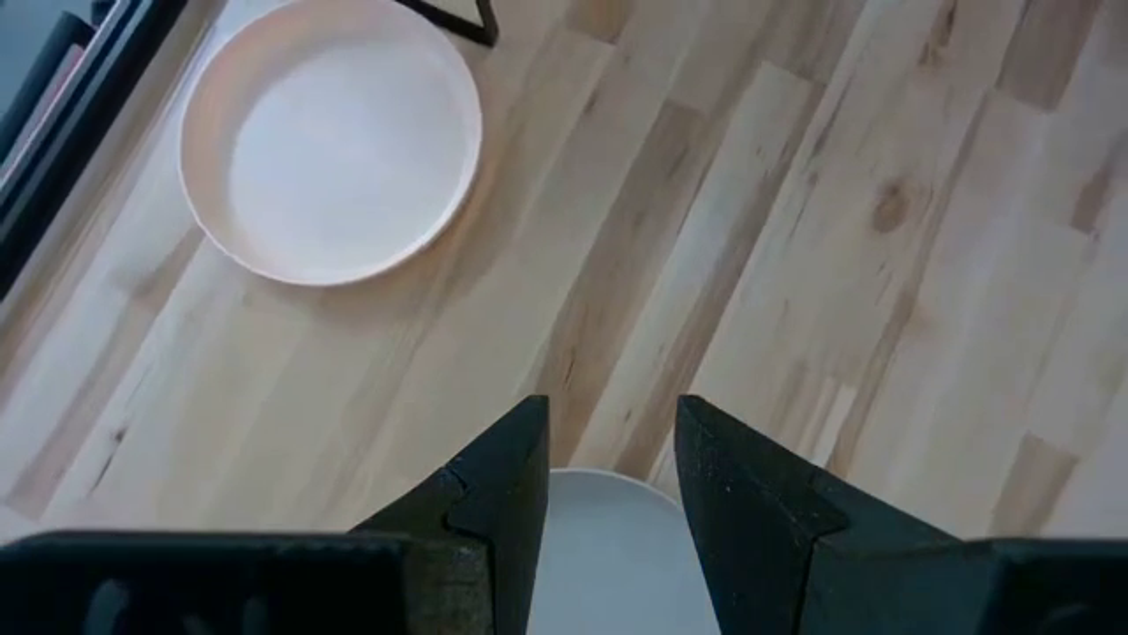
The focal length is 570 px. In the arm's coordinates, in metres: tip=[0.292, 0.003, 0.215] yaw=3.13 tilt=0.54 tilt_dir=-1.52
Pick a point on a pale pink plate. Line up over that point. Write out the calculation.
Pale pink plate: pixel (330, 133)
Where the gripper would land: (602, 428)
Gap right in the picture ≈ -0.171 m
Gap up in the picture ≈ 0.186 m
Picture right, in the arm's axes = (cos(yaw), sin(yaw)) = (cos(3.13), sin(3.13)) = (-1.000, 0.012)
Picture up, in the arm's axes = (-sin(yaw), cos(yaw)) = (-0.012, -1.000)
Move = gap right × picture right + gap up × picture up = -0.171 × (-1.000, 0.012) + 0.186 × (-0.012, -1.000) = (0.169, -0.188) m
New position = tip + move = (0.292, 0.003) + (0.169, -0.188) = (0.461, -0.185) m
Length of the move = √(0.169² + (-0.188)²) = 0.253 m
Lined up to begin with (within 0.02 m)? 0.253 ≥ 0.02, so no
